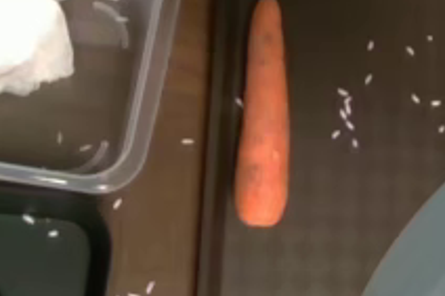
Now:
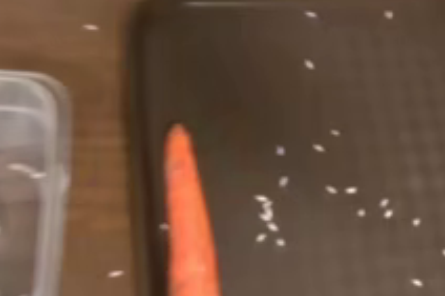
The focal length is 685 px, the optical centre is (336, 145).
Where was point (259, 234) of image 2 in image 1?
[334, 130]
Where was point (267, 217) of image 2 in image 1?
[345, 114]
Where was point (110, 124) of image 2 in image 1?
out of view
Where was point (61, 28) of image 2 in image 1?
out of view
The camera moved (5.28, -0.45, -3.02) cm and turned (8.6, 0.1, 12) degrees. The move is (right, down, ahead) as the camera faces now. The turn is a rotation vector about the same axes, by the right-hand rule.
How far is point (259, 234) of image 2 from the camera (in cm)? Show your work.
Match in image 1: (334, 130)
Lens distortion: small
Without the rotation = (334, 130) rotated by (-8.6, -0.1, -12) degrees = (340, 233)
Parallax in x = 340 − 259 = 81 px
Pixels from centre = 340 − 336 = 4 px
Depth = (focal length × move right − pixels from centre × move ahead) / parallax = (685 × 5.28 − 4 × (-3.02)) / 81 = (3616.8 − (-12.08)) / 81 = 3628.88 / 81 = 44.8 cm
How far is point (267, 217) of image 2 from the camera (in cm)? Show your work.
Match in image 1: (345, 114)
Lens distortion: small
Without the rotation = (345, 114) rotated by (-8.6, -0.1, -12) degrees = (348, 215)
Parallax in x = 348 − 267 = 81 px
Pixels from centre = 348 − 336 = 12 px
Depth = (focal length × move right − pixels from centre × move ahead) / parallax = (685 × 5.28 − 12 × (-3.02)) / 81 = (3616.8 − (-36.24)) / 81 = 3653.04 / 81 = 45.1 cm
